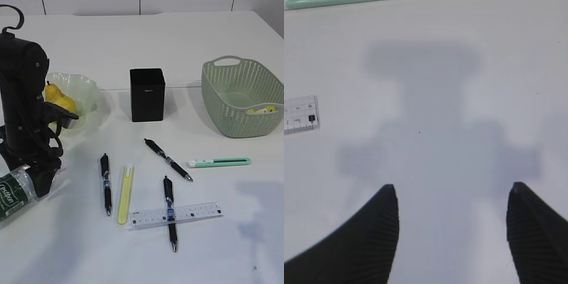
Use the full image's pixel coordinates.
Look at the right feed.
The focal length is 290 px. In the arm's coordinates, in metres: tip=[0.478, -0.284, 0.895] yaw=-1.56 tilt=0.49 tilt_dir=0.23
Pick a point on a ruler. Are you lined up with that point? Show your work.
Ruler: pixel (289, 116)
Going straight down, the gripper lands at: (463, 170)
Error right in the picture ≈ -0.149 m
Error up in the picture ≈ 0.046 m
Picture right, in the arm's axes = (cos(yaw), sin(yaw)) = (cos(-1.56), sin(-1.56)) = (0.011, -1.000)
Picture up, in the arm's axes = (-sin(yaw), cos(yaw)) = (1.000, 0.011)
Move = error right * picture right + error up * picture up = -0.149 * (0.011, -1.000) + 0.046 * (1.000, 0.011) = (0.044, 0.150) m
New position = tip + move = (0.478, -0.284) + (0.044, 0.150) = (0.522, -0.134) m
Distance to move = sqrt(0.044^2 + 0.150^2) = 0.156 m
Lined up (within 0.02 m)? 0.156 >= 0.02, so no
